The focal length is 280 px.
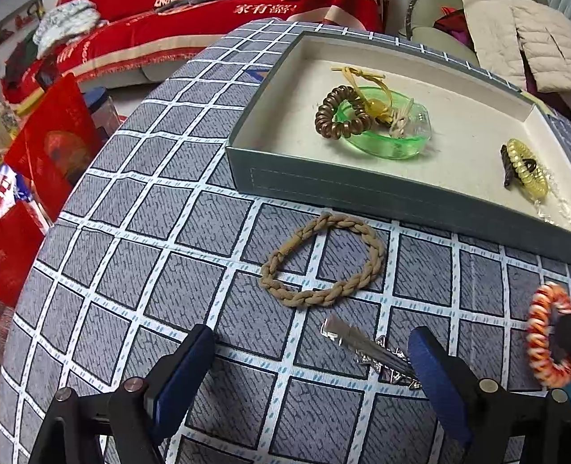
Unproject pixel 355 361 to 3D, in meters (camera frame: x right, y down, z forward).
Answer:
(0.030, 0.057, 0.110)

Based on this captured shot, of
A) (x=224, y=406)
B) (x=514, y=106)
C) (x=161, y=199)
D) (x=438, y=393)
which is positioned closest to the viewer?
(x=438, y=393)

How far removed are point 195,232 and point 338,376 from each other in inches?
4.09

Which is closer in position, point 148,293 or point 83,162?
point 148,293

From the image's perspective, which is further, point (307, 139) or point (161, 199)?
point (307, 139)

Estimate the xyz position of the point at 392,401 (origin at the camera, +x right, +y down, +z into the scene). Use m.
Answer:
(0.046, 0.075, 0.099)

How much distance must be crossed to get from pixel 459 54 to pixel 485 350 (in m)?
0.704

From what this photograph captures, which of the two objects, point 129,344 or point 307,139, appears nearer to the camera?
point 129,344

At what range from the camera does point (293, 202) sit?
156mm

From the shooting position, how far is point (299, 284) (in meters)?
0.131

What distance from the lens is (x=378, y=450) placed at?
0.087 meters

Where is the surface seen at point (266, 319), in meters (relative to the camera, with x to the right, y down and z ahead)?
(-0.009, 0.040, 0.122)

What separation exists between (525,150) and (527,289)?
0.123m

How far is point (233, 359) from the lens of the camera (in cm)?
11.2

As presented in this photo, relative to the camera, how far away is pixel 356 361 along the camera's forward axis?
110mm

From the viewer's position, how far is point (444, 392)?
65mm

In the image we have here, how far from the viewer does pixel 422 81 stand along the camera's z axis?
0.802ft

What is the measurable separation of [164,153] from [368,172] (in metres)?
0.145

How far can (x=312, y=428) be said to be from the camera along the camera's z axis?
95mm

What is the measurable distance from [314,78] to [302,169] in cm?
15.4

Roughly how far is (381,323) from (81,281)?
0.170 m

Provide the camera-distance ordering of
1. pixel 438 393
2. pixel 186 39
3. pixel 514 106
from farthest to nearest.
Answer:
pixel 186 39, pixel 514 106, pixel 438 393

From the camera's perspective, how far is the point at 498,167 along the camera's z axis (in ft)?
0.571
